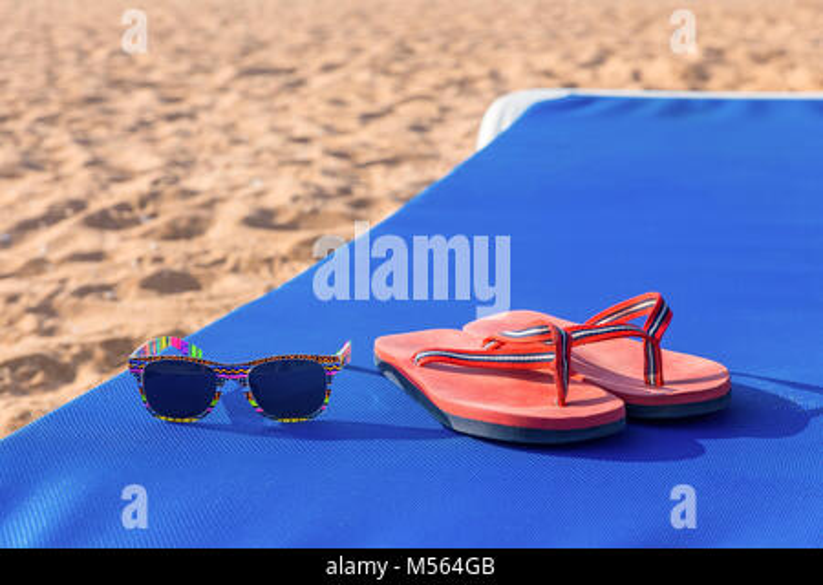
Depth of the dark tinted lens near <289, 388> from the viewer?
94.5 cm

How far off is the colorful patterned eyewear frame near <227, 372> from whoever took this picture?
95.6 cm

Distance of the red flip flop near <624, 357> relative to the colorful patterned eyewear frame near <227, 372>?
26.0 cm

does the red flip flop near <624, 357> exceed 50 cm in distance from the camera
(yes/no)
yes

